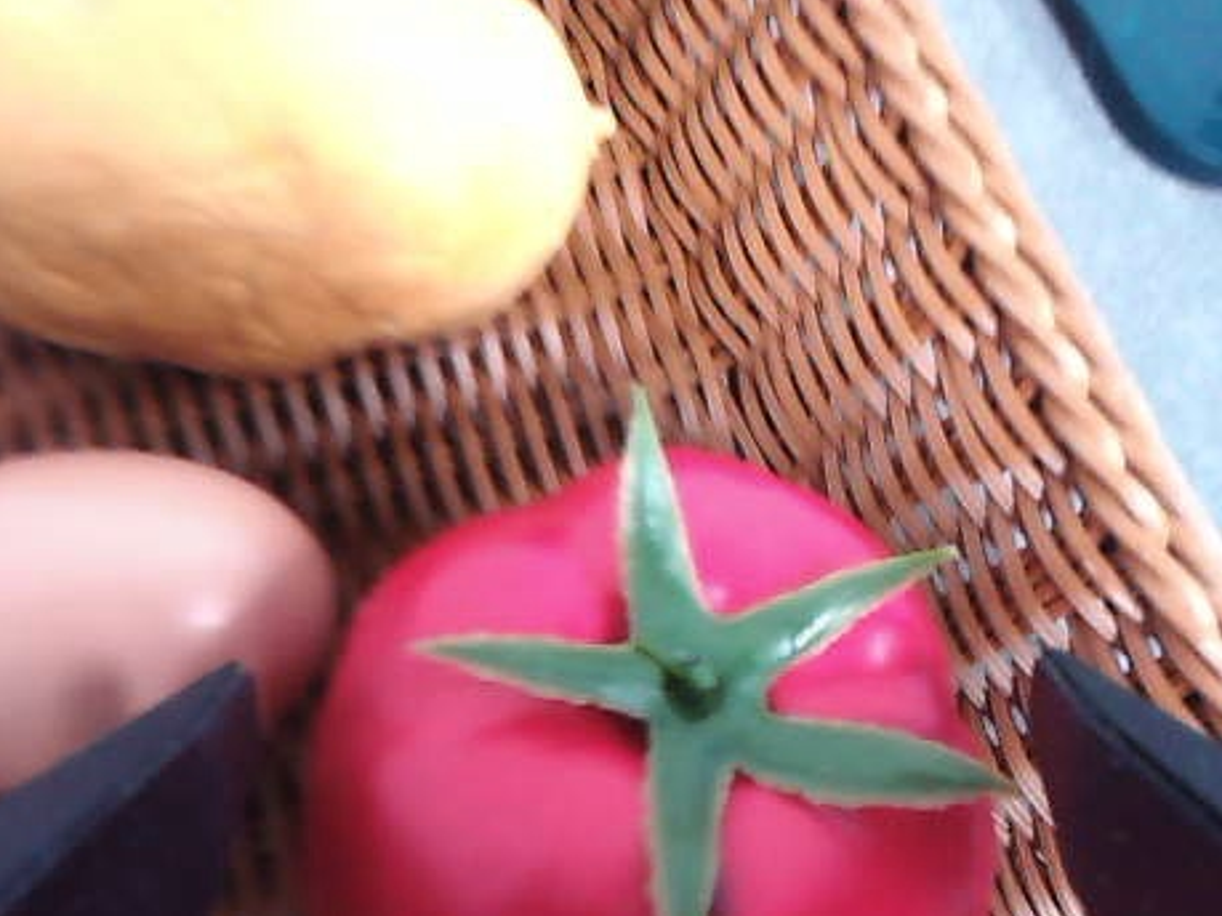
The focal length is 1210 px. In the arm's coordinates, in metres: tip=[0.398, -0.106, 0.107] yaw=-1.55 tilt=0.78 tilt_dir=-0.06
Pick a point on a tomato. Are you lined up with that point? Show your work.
Tomato: at (650, 821)
Where the gripper would land if lowered straight down: (658, 691)
Gap right in the image ≈ -0.001 m
Gap up in the image ≈ -0.013 m
Image right, in the arm's axes = (cos(yaw), sin(yaw)) = (cos(-1.55), sin(-1.55)) = (0.021, -1.000)
Image up, in the arm's axes = (-sin(yaw), cos(yaw)) = (1.000, 0.021)
Move = gap right × image right + gap up × image up = -0.001 × (0.021, -1.000) + (-0.013) × (1.000, 0.021) = (-0.013, 0.001) m
Goal = tip + move = (0.398, -0.106) + (-0.013, 0.001) = (0.385, -0.105) m
Length of the move = √((-0.013)² + 0.001²) = 0.013 m
Lined up (within 0.02 m)? 0.013 < 0.02, so yes
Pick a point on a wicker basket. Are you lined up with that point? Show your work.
Wicker basket: at (922, 270)
Where the gripper would land if lowered straight down: (658, 691)
Gap right in the image ≈ 0.039 m
Gap up in the image ≈ 0.063 m
Image right, in the arm's axes = (cos(yaw), sin(yaw)) = (cos(-1.55), sin(-1.55)) = (0.021, -1.000)
Image up, in the arm's axes = (-sin(yaw), cos(yaw)) = (1.000, 0.021)
Move = gap right × image right + gap up × image up = 0.039 × (0.021, -1.000) + 0.063 × (1.000, 0.021) = (0.064, -0.038) m
Goal = tip + move = (0.398, -0.106) + (0.064, -0.038) = (0.462, -0.144) m
Length of the move = √(0.064² + (-0.038)²) = 0.074 m
Lined up (within 0.02 m)? 0.074 ≥ 0.02, so no
